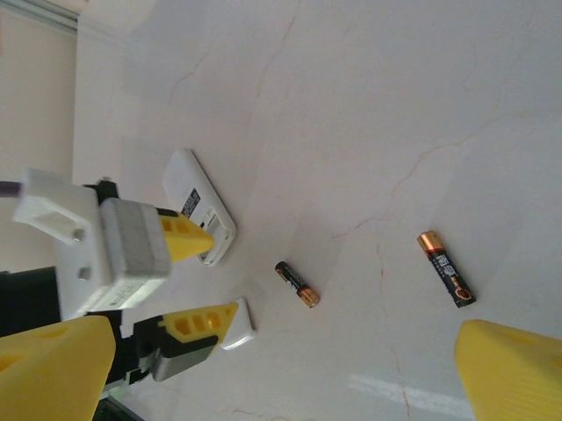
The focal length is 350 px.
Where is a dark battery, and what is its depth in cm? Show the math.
Location: (434, 249)
Edges: (424, 232), (467, 304)
Span in the image = sqrt((467 - 424)**2 + (304 - 232)**2) = 84 px
Real span ~ 4.3 cm
Depth = focal length * real span / span in the image = 350 * 4.3 / 84 = 17.9 cm
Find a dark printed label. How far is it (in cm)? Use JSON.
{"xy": [194, 199], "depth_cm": 33.9}
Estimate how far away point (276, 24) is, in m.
0.298
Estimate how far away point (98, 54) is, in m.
0.625
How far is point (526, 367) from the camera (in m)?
0.068
